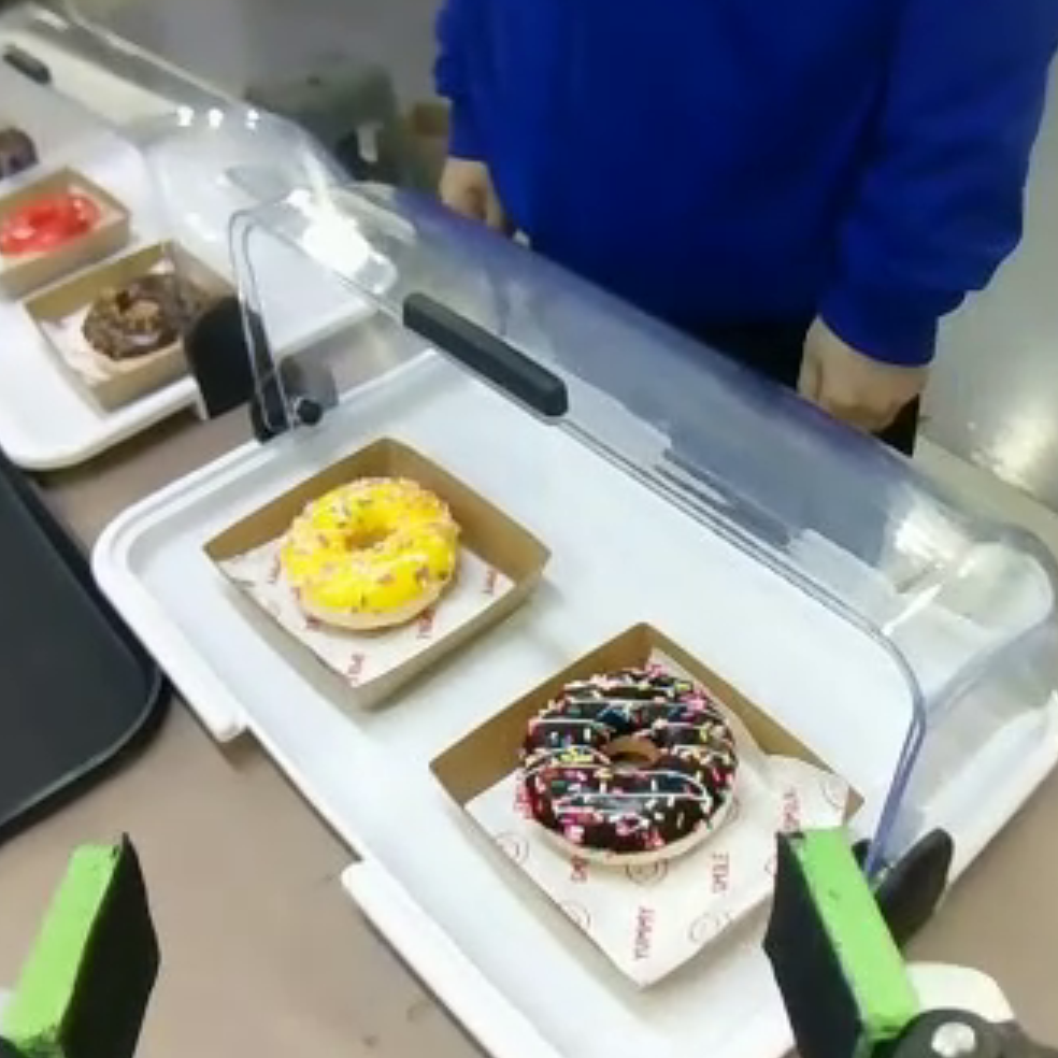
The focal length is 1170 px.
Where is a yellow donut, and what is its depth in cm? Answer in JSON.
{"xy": [372, 549], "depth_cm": 58.4}
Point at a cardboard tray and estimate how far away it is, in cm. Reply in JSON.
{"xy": [491, 533], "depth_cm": 60.6}
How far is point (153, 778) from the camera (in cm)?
53.7
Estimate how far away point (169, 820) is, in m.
0.52
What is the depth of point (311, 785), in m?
0.50
